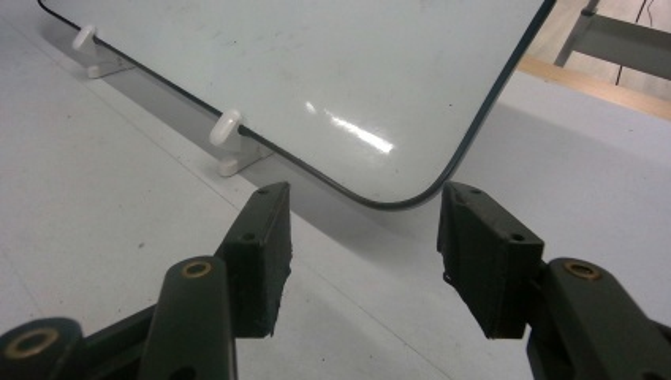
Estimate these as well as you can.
Find the depth of the whiteboard located at x=317, y=64. Use centimetres.
Answer: Approximately 18 centimeters.
Is the spot at pixel x=556, y=41 or is the spot at pixel x=98, y=220 the farther one from the camera?
Answer: The more distant is the spot at pixel x=556, y=41.
The spot at pixel x=591, y=141 — depth (centimetres)?
Answer: It's roughly 26 centimeters from the lens.
